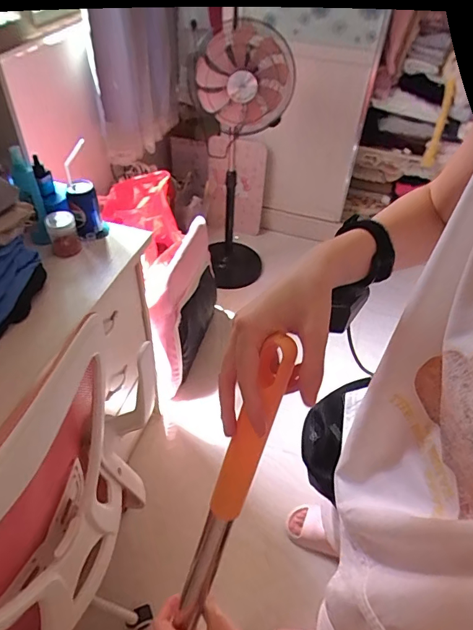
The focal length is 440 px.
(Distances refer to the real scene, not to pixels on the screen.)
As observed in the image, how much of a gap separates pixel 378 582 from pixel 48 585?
49.0cm

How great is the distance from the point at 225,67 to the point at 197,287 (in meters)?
0.715

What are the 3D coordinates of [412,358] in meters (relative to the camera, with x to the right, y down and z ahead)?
(0.150, 0.037, 0.375)

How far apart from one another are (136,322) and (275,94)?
2.903 ft

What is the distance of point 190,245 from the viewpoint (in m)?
1.472

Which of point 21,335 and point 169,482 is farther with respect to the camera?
point 169,482

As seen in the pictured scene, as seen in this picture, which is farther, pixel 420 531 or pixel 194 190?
pixel 194 190

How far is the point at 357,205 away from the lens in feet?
7.203

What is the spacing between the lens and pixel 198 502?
1557mm

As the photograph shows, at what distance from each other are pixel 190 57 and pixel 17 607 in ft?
7.221

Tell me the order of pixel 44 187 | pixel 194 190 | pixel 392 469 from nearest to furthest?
pixel 392 469 < pixel 44 187 < pixel 194 190

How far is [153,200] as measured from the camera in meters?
1.558

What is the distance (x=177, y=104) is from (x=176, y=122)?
78 mm

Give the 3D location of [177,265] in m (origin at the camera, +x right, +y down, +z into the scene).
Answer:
(-0.187, -0.157, 1.394)

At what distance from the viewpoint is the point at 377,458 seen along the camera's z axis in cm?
44.4

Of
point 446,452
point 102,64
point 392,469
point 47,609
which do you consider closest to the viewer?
point 446,452

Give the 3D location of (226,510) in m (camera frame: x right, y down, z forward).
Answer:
(-0.009, 0.164, 0.371)

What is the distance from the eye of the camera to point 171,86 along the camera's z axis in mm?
1880

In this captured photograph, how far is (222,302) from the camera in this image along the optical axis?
6.358 ft

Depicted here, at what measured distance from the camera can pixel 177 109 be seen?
207.7 cm

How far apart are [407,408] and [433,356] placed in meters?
0.060

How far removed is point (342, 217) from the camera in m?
2.189

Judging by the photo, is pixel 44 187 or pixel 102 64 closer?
pixel 44 187
